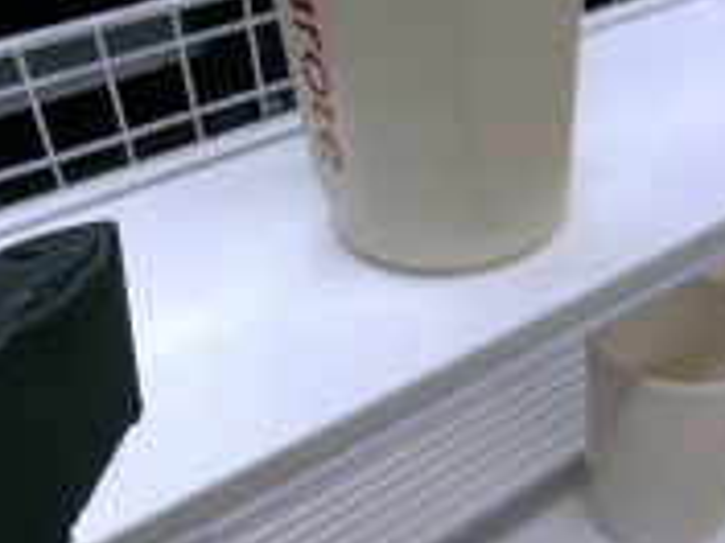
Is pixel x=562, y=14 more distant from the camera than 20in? no
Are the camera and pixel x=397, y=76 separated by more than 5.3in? yes
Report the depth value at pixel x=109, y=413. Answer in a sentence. From the lens, pixel x=109, y=413 is about 3.8in away.
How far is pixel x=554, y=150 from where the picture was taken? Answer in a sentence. Pixel x=554, y=150 sits 8.9in from the camera.
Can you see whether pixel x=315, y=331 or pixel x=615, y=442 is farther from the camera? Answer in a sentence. Of pixel x=315, y=331 and pixel x=615, y=442, the one sitting further away is pixel x=615, y=442.
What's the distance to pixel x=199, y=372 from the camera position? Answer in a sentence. The distance between the lens and pixel x=199, y=372 is 8.6in.
